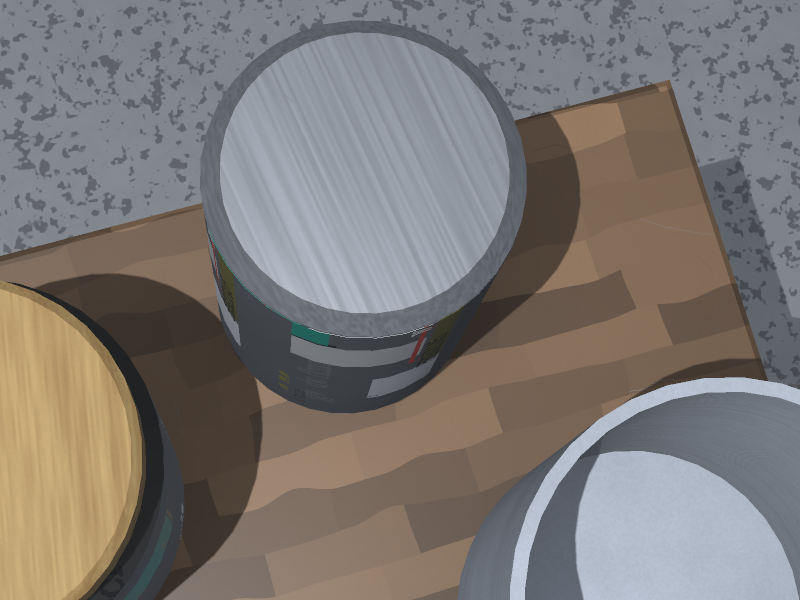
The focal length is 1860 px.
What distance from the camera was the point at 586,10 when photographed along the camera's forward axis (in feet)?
4.839

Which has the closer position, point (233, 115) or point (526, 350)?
point (233, 115)

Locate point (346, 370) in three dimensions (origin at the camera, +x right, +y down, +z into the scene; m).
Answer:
(-0.012, 0.016, 0.411)

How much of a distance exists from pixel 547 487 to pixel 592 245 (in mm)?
137

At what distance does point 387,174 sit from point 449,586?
5.74 inches

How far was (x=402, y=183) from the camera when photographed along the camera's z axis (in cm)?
37.1

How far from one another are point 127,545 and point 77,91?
1096 mm

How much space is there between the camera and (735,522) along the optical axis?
48.2 centimetres

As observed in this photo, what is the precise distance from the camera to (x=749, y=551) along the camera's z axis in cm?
48.1

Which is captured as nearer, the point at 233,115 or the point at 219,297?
the point at 233,115

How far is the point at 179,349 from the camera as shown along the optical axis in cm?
48.5

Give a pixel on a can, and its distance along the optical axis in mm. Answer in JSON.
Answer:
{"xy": [357, 210], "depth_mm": 370}

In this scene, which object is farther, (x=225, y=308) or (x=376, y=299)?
(x=225, y=308)

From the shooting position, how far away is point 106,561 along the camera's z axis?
361mm

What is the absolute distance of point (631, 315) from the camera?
495 mm

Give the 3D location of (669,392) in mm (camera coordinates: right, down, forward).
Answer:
(55, 19, 379)

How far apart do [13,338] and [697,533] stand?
198 mm

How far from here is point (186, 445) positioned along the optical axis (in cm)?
48.0
